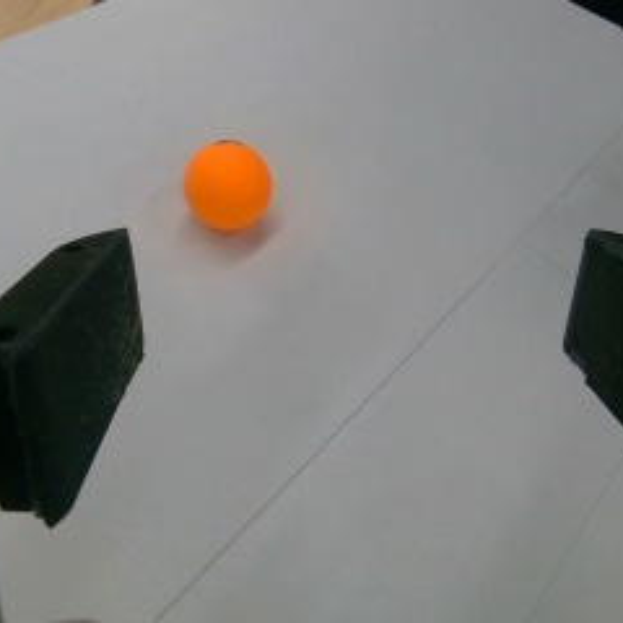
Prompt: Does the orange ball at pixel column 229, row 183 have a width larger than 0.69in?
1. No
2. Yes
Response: 2

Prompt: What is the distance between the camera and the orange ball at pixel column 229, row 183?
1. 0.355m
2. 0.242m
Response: 2

